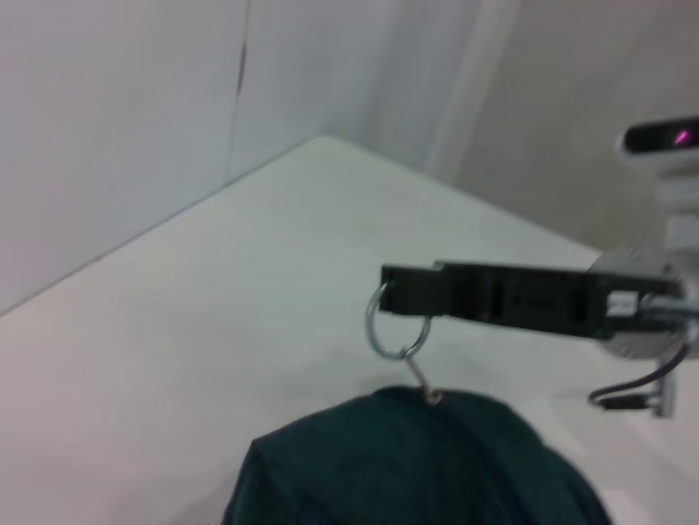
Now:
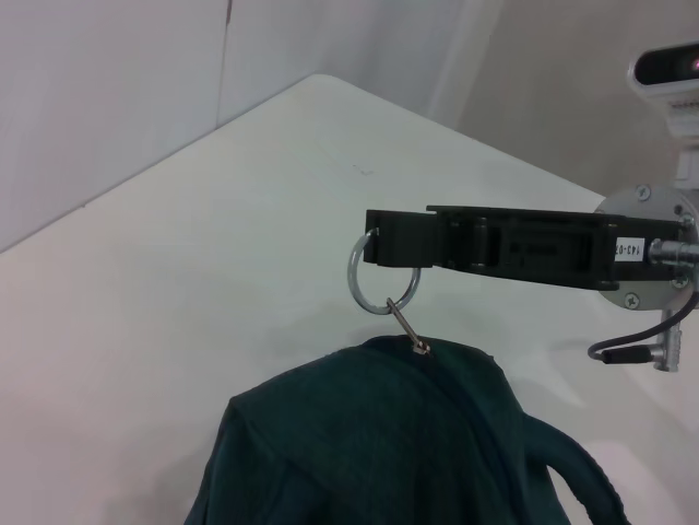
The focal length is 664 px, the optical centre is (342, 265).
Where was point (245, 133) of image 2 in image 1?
[254, 191]
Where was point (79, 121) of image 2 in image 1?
[102, 180]
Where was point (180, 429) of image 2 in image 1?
[196, 473]
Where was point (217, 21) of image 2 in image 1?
[231, 87]
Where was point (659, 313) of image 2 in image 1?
[653, 361]
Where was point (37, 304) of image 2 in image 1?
[58, 353]
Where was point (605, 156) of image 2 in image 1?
[597, 212]
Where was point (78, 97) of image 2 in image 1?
[102, 158]
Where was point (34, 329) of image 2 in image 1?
[55, 377]
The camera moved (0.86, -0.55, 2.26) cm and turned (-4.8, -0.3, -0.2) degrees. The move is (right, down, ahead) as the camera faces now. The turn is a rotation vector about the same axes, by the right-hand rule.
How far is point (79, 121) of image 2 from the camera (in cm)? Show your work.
In image 1: (102, 180)
Lens distortion: small
With the camera's turn undone = (102, 180) rotated by (4.8, 0.3, 0.2) degrees = (103, 122)
Disparity in x = 103 - 79 = 24 px
Pixels from centre = 103 - 342 = -239 px
Depth = (focal length * move right - pixels from centre * move ahead) / disparity = (664 * 0.86 - (-239) * 2.26) / 24 = (571.04 - (-540.14)) / 24 = 1111.18 / 24 = 46.3 cm
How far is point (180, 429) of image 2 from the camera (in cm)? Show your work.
In image 1: (196, 473)
Lens distortion: small
With the camera's turn undone = (196, 473) rotated by (4.8, 0.3, 0.2) degrees = (202, 413)
Disparity in x = 202 - 180 = 22 px
Pixels from centre = 202 - 342 = -140 px
Depth = (focal length * move right - pixels from centre * move ahead) / disparity = (664 * 0.86 - (-140) * 2.26) / 22 = (571.04 - (-316.4)) / 22 = 887.44 / 22 = 40.3 cm
